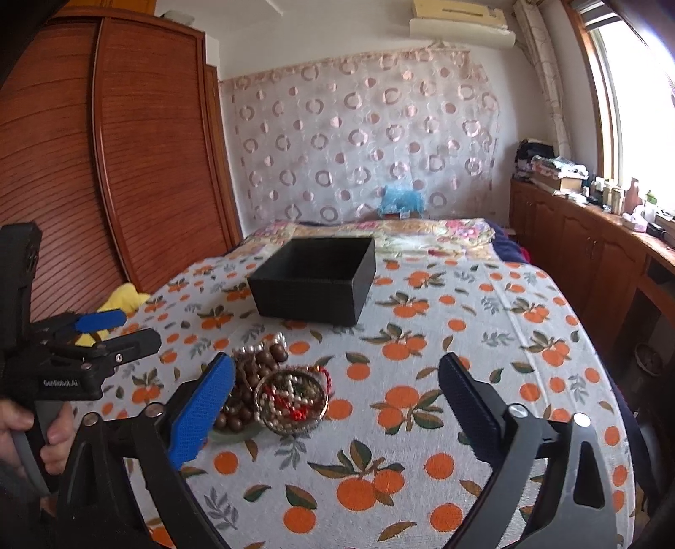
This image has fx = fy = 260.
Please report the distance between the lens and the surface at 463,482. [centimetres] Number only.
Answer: 12
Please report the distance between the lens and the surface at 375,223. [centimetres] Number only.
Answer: 146
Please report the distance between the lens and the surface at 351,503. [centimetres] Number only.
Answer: 12
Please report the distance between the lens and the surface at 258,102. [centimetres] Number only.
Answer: 180
